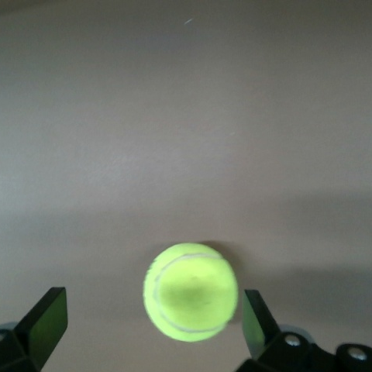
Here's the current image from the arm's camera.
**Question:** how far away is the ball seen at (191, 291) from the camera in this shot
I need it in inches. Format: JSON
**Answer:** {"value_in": 8.1}

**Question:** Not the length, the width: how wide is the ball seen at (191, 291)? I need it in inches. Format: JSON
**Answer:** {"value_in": 2.8}

